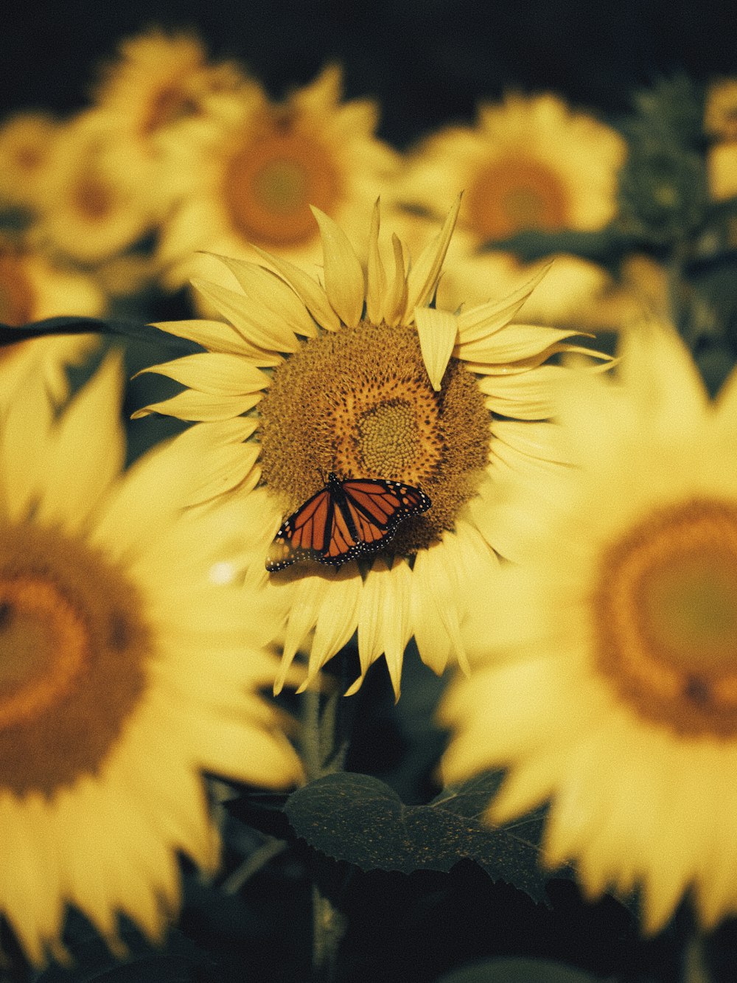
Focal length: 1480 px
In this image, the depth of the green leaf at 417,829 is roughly 721 mm.
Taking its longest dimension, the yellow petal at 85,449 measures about 86 mm.
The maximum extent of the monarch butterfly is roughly 85 mm.
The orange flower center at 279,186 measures 109 mm across.
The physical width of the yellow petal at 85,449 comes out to 35 mm.
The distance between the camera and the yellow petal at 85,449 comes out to 705 mm.
